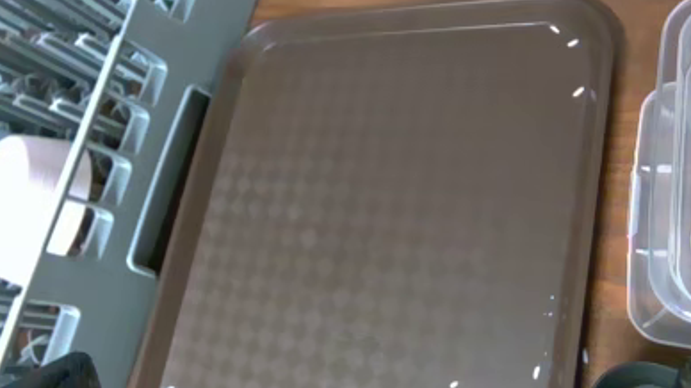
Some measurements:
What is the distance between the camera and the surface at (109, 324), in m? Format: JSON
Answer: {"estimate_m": 0.430}
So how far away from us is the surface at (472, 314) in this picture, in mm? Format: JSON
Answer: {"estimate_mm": 327}
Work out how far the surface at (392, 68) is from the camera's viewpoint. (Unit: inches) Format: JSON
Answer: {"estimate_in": 15.9}
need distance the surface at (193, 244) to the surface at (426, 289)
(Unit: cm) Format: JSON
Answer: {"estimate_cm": 19.4}
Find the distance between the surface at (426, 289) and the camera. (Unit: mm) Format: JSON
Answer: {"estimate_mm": 346}
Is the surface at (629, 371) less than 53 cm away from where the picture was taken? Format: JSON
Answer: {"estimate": true}
